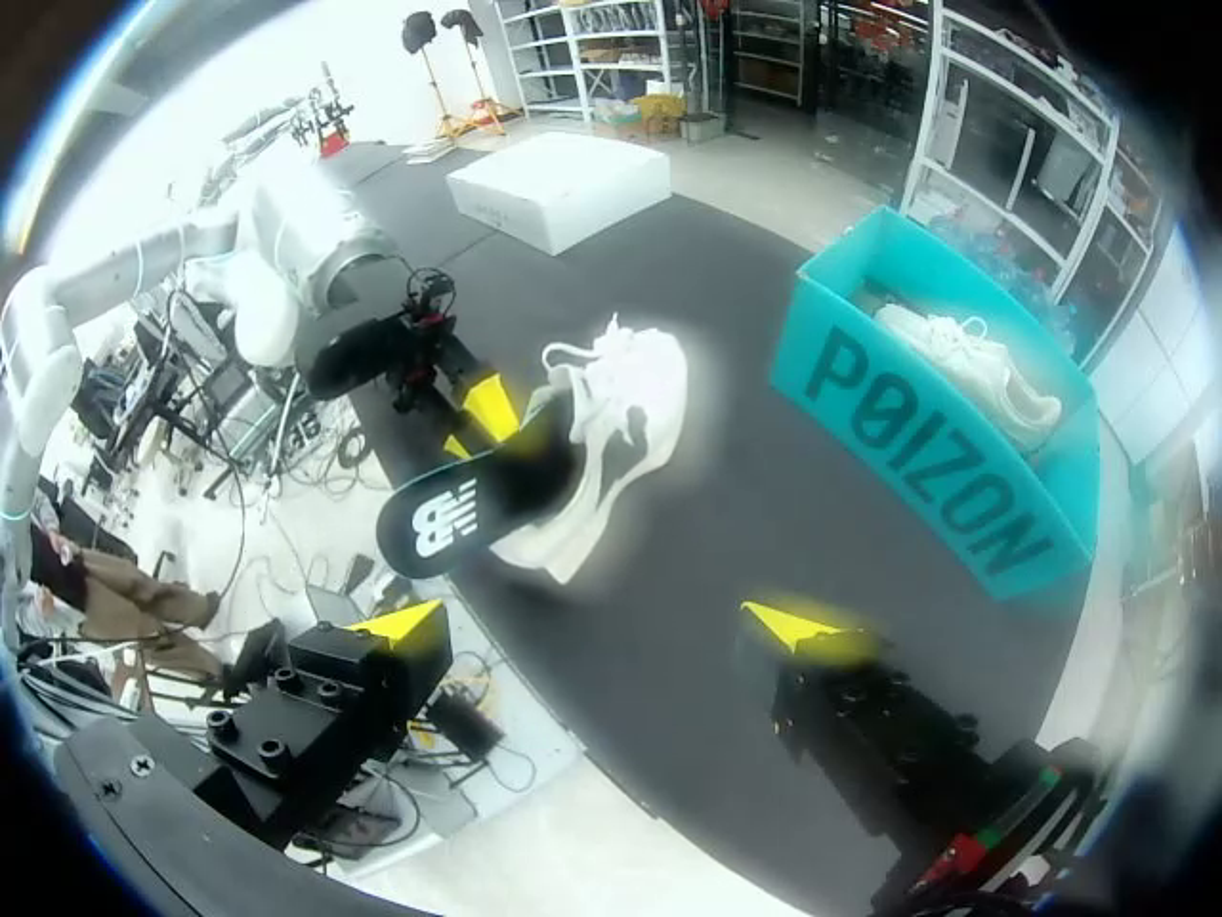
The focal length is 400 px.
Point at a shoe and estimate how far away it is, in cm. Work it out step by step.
Position in the image: (625, 383)
Opposite edges: (560, 581), (629, 328)
Apparent span = sqrt((629 - 560)^2 + (581 - 328)^2) = 262 px
Real span: about 25.2 cm
Depth = focal length * real span / apparent span = 400 * 25.2 / 262 = 38.5 cm
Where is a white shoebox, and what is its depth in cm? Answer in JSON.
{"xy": [554, 190], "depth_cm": 52.9}
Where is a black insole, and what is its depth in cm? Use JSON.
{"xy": [461, 507], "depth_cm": 23.8}
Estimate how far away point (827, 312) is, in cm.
29.7
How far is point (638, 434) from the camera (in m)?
0.366
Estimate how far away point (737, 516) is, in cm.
37.0
